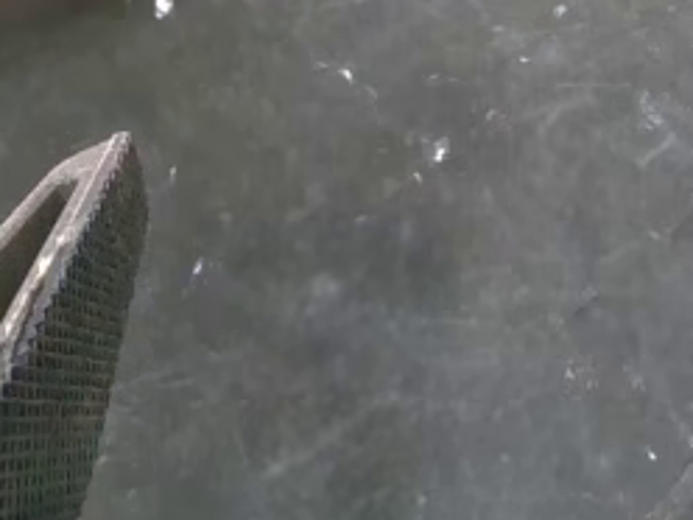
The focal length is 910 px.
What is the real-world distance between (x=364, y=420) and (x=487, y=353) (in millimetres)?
38

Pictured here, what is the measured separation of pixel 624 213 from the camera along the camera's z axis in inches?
10.42

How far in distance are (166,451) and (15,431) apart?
14.2cm

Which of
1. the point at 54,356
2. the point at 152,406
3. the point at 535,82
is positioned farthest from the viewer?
the point at 535,82

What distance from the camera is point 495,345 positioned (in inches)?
9.70

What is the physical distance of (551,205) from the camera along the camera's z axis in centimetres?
26.1

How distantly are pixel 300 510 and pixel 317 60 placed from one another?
0.12 meters

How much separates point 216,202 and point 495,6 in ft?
0.36

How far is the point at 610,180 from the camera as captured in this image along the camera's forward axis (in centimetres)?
26.7

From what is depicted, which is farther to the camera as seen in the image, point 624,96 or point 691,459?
point 624,96

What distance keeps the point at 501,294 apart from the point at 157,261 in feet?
0.31

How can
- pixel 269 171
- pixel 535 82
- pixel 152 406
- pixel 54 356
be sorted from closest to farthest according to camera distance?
1. pixel 54 356
2. pixel 152 406
3. pixel 269 171
4. pixel 535 82

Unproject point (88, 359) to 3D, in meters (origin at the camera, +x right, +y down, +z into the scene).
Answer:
(-0.029, 0.011, 0.107)

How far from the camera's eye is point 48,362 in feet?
0.31

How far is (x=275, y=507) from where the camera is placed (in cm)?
22.7

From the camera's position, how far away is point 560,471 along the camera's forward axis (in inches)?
9.41

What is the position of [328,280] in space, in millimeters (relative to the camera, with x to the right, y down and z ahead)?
(-4, 5, 245)

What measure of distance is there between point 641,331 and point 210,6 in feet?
0.51

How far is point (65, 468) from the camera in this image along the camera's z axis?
10.0 centimetres

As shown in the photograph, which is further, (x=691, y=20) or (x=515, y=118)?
(x=691, y=20)

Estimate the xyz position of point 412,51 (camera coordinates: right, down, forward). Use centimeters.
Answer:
(2.0, -6.3, 26.9)

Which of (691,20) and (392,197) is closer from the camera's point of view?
(392,197)

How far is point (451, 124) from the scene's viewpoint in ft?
0.87
